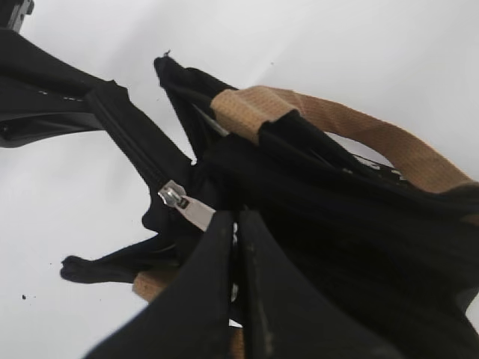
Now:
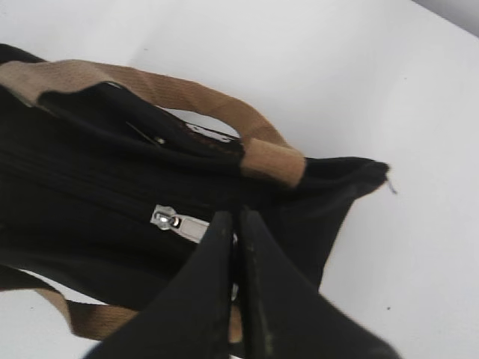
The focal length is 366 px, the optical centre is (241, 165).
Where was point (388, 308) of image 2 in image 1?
out of view
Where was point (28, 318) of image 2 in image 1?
hidden
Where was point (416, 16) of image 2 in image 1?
out of view
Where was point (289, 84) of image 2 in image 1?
[429, 110]
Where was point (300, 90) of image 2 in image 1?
[442, 117]
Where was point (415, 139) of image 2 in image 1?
out of view
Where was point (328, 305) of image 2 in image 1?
on the gripper
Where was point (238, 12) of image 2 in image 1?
[377, 33]
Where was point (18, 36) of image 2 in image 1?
[155, 48]
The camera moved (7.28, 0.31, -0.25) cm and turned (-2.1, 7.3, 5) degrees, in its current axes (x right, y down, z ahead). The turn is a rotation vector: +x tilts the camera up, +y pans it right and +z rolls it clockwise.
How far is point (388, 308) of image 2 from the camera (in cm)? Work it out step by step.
Same point in image 1: out of view, so can't triangulate
Depth ≈ 32.0 cm
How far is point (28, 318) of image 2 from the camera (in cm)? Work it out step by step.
Same point in image 1: hidden, so can't triangulate
Depth ≈ 33.4 cm
